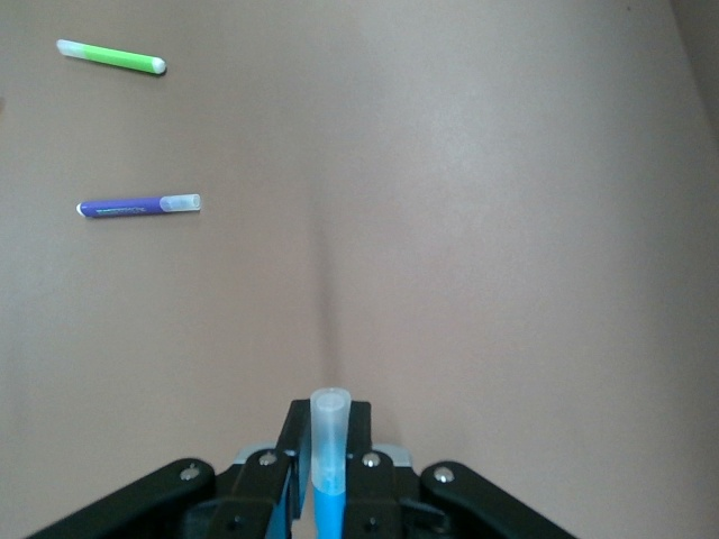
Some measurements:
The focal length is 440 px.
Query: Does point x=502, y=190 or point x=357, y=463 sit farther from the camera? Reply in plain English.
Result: It's point x=502, y=190.
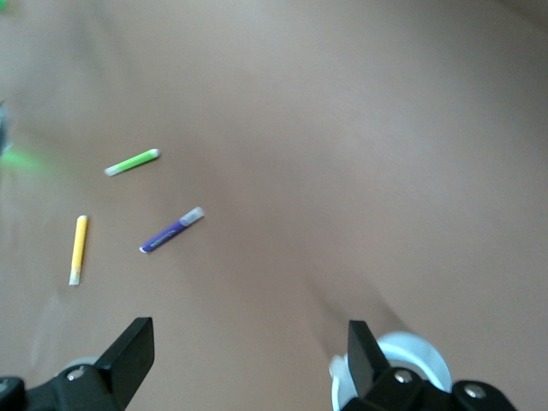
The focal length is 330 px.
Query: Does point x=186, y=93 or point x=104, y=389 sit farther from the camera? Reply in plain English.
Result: It's point x=186, y=93.
